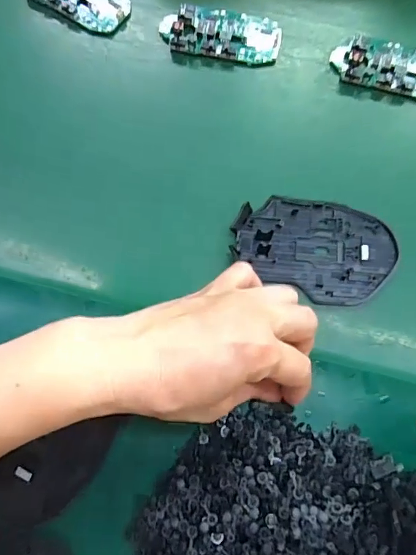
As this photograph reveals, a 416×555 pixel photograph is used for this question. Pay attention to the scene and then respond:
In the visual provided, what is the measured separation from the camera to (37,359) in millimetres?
197

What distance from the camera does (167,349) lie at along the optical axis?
206mm

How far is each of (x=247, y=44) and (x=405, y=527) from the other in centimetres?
36.2

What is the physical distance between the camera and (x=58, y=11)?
0.358 metres

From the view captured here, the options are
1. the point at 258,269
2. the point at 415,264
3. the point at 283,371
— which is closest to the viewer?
the point at 283,371

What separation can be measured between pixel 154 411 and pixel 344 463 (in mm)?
127

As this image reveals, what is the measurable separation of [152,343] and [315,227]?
16.2cm

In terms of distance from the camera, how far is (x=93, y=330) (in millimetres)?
210

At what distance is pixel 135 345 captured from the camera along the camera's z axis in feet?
0.674

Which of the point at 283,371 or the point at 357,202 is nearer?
the point at 283,371

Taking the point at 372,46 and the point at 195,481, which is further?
the point at 372,46

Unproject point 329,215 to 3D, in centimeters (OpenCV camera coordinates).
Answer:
(8.9, -4.5, 31.3)

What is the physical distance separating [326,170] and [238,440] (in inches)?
17.15

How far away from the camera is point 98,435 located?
0.883ft

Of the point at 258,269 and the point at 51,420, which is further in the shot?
the point at 258,269

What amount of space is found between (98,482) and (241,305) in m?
0.147

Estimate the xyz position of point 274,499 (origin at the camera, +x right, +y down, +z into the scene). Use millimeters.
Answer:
(37, 124, 238)

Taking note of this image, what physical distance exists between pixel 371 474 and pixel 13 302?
0.253 m

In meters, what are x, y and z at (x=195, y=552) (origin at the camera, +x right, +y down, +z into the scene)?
(-0.007, 0.153, 0.238)

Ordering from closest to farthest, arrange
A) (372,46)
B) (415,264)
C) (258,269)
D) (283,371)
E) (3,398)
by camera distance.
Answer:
(3,398), (283,371), (258,269), (372,46), (415,264)

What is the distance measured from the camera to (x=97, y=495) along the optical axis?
0.263m

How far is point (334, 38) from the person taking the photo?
36.3 cm

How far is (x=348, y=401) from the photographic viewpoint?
0.912 feet
